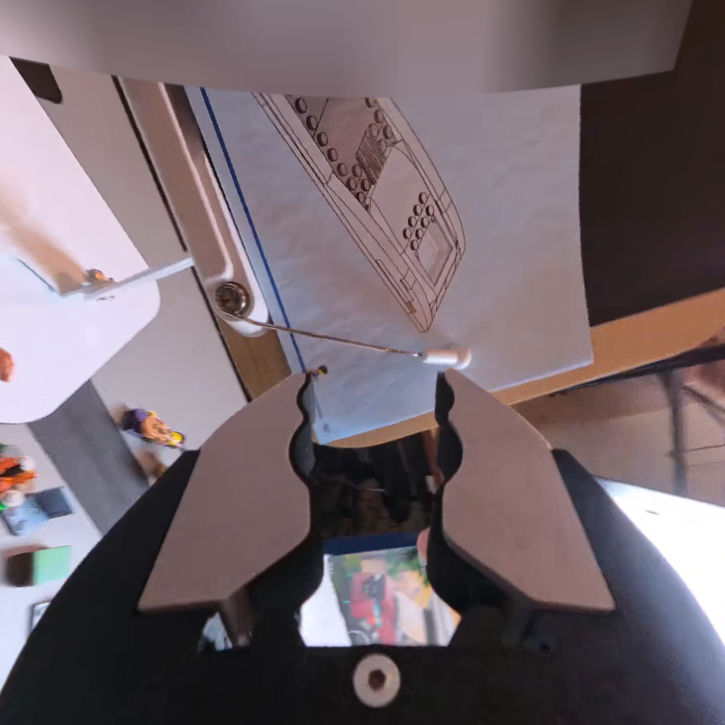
Q1. Which one is closer to the lens, the spot at pixel (182, 278) or the spot at pixel (627, 399), in this image?
A1. spot at pixel (182, 278)

Q2. Using depth, how far is the spot at pixel (627, 399) from the spot at pixel (334, 302)? (in inches) Just the number.
A2. 162.3

Q3. Let me know how far beyond the spot at pixel (610, 229) the spot at pixel (380, 510) sits along the viewing direction. (in inches) Just the number.
A3. 80.4

Q4. Range to the spot at pixel (432, 251)? (in inches) Just the number.
A4. 6.0

Q5. distance from camera to the spot at pixel (575, 300)? (in inches) Just the number.
A5. 6.5

Q6. What is the depth value of the spot at pixel (334, 302)? (in inches) Just the number.
A6. 6.0

Q7. Let me check the distance from the spot at pixel (575, 300) to the spot at pixel (182, 278). (in inches) Just the number.
A7. 12.7

Q8. Measure how far the spot at pixel (432, 251) and the spot at pixel (610, 229) are from each other. (in inches) Just the number.
A8. 2.9

